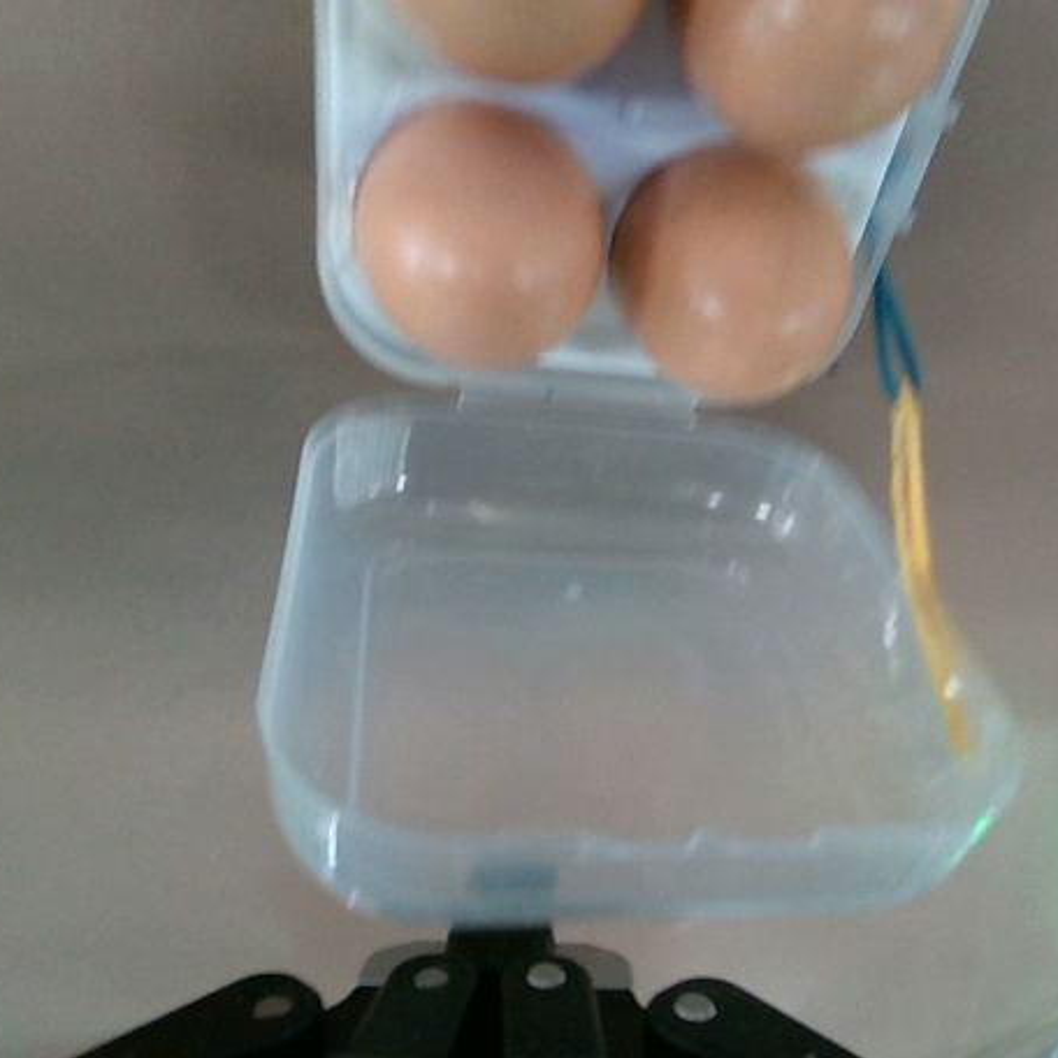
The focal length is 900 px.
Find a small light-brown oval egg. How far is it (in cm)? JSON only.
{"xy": [803, 75], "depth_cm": 13.0}
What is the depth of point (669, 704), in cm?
21.3
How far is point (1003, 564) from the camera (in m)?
0.28
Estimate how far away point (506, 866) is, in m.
0.11
